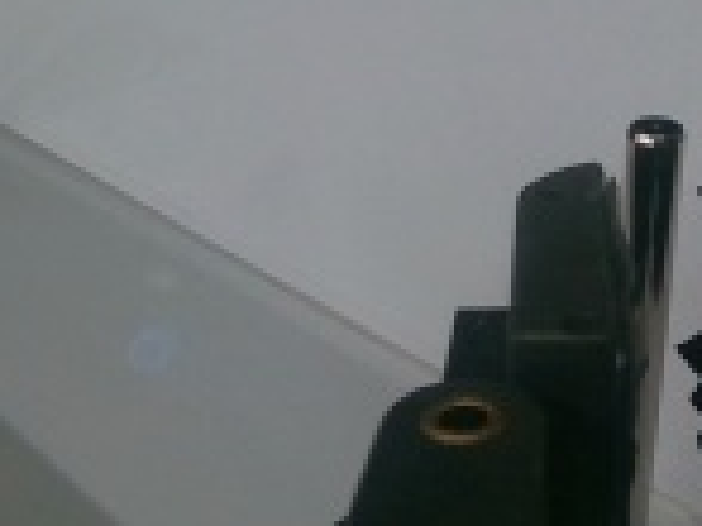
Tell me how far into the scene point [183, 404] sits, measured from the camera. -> 19.7 cm
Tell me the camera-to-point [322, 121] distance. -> 23.1 cm
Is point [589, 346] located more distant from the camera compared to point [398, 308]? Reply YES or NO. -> NO
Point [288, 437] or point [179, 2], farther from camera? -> point [179, 2]
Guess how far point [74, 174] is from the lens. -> 25.6 cm
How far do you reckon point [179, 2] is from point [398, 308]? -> 13.4 cm
